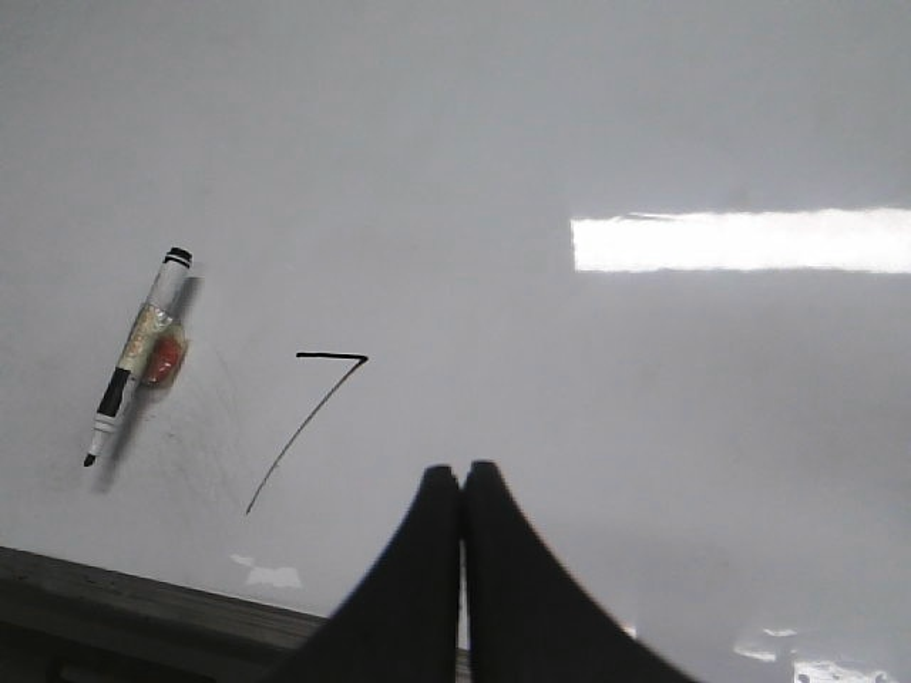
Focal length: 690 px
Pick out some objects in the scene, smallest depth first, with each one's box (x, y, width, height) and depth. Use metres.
black and white marker: [84, 248, 108, 219], 0.424 m
red round object: [144, 336, 38, 48], 0.429 m

